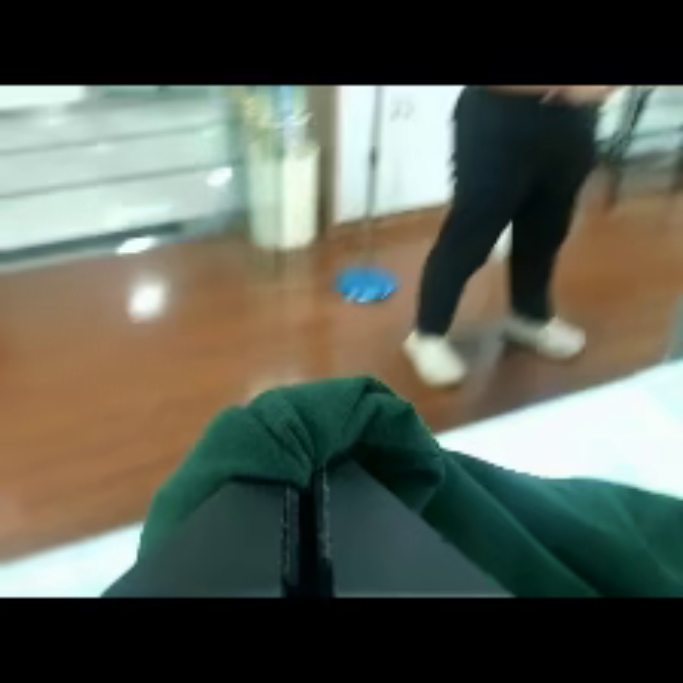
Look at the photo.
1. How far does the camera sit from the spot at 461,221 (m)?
Maybe 1.579 meters.
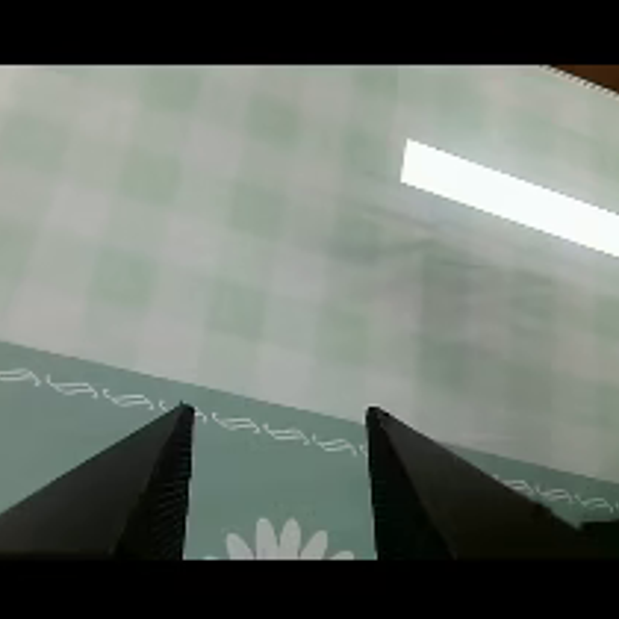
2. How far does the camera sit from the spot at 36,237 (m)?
Maybe 0.449 meters.
